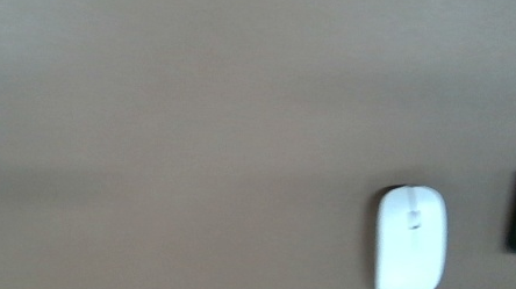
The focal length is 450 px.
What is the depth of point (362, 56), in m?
0.379
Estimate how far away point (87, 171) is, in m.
0.408
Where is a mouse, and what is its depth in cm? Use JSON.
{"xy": [411, 217], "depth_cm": 39.0}
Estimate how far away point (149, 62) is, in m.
0.382
